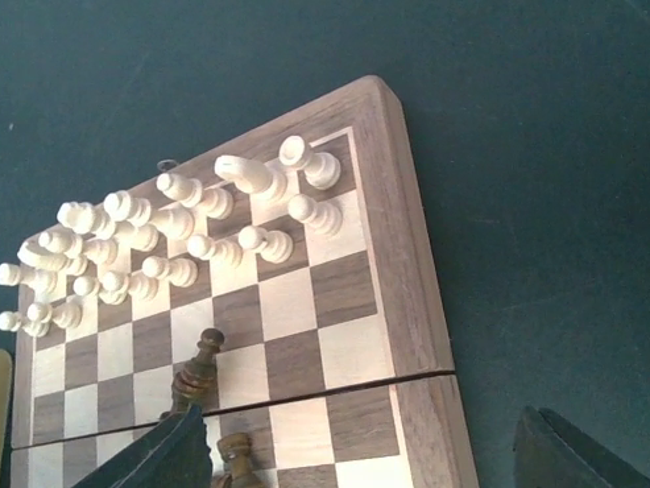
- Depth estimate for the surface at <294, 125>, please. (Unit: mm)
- Approximately 269 mm.
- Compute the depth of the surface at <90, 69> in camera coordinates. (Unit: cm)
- Approximately 42.8 cm.
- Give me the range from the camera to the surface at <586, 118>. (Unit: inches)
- Approximately 8.6 in.
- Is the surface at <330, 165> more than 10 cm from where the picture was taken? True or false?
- True.
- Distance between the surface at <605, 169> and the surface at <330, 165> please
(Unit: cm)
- Approximately 11.9 cm.
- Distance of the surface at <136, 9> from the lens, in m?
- Approximately 0.413 m.
